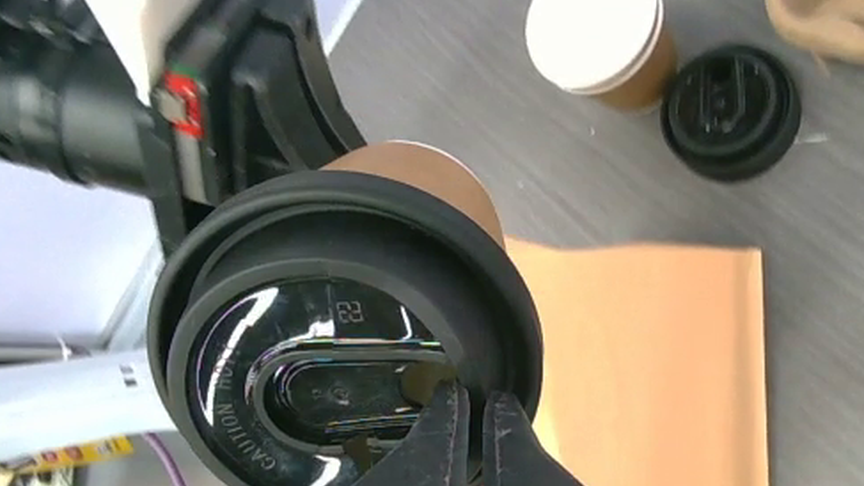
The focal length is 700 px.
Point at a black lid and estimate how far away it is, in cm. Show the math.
Location: (730, 114)
Edges: (702, 56), (760, 172)
Size in the image = √((760 − 702)² + (172 − 56)²) = 130 px
Physical size ≈ 8.7 cm
Distance = focal length × physical size / size in the image = 700 × 8.7 / 130 = 46.8 cm
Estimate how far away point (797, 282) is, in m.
0.468
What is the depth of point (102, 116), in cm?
21.6
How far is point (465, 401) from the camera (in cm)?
12.8
